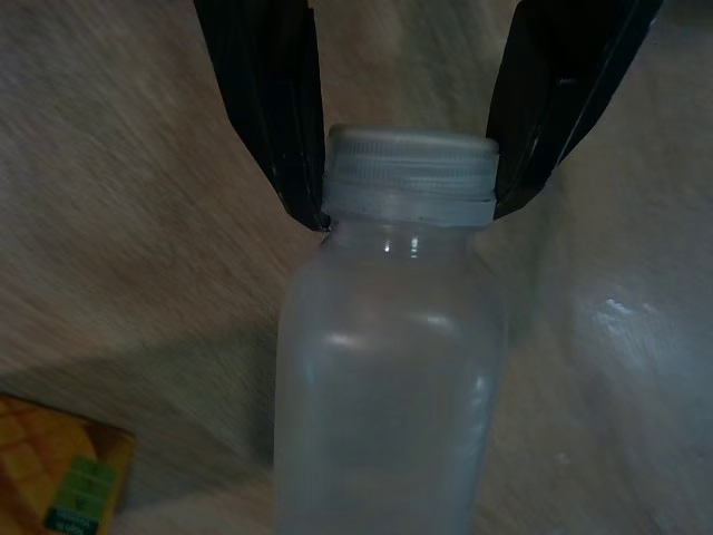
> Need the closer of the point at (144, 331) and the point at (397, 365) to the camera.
the point at (397, 365)
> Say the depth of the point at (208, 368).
0.17 m
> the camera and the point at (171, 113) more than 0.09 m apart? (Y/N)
Y
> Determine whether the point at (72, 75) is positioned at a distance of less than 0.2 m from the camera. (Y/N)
Y
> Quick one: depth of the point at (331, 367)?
0.09 m
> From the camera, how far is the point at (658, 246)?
0.19 m
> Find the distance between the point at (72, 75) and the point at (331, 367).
0.11 m
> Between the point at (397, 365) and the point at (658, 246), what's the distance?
0.16 m
